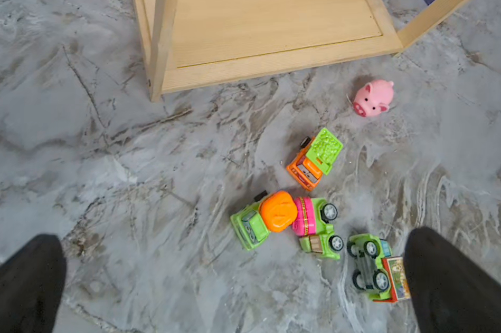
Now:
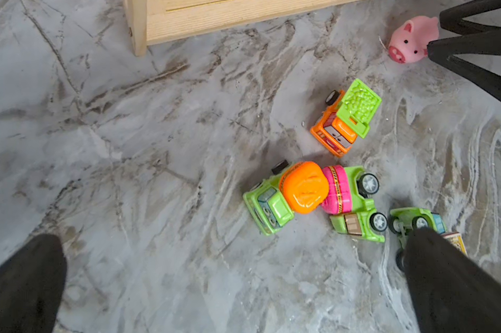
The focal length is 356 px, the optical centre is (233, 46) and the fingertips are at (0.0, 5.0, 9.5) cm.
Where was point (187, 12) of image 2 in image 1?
[194, 69]
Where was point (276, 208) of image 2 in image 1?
[255, 227]
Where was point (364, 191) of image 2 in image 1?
[325, 217]
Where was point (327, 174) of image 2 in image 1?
[296, 202]
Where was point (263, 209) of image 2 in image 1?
[245, 227]
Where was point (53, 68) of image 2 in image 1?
[87, 108]
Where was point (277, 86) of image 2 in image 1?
[261, 130]
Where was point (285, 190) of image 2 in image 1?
[262, 212]
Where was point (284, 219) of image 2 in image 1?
[261, 236]
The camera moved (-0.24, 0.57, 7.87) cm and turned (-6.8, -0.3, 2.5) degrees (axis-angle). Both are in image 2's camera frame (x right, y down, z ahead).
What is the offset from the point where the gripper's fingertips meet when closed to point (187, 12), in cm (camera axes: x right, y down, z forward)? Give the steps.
Same point in image 1: (194, 69)
Lens distortion: small, but non-square pixels can throw off triangulation
Estimated depth ≈ 26.6 cm
Right of the camera ≈ -3.5 cm
Down from the camera ≈ -2.4 cm
From the fingertips = (right, down, depth) - fingertips = (-3.5, -2.4, 26.6) - (0.0, 5.0, 9.5) = (-3.5, -7.4, 17.1) cm
Between the fingers? no
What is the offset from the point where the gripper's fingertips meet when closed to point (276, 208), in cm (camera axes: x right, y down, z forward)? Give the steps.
Same point in image 1: (255, 227)
Lens distortion: small, but non-square pixels can throw off triangulation
Estimated depth ≈ 22.2 cm
Right of the camera ≈ 2.7 cm
Down from the camera ≈ 9.5 cm
From the fingertips = (right, down, depth) - fingertips = (2.7, 9.5, 22.2) - (0.0, 5.0, 9.5) = (2.7, 4.5, 12.7) cm
Between the fingers? no
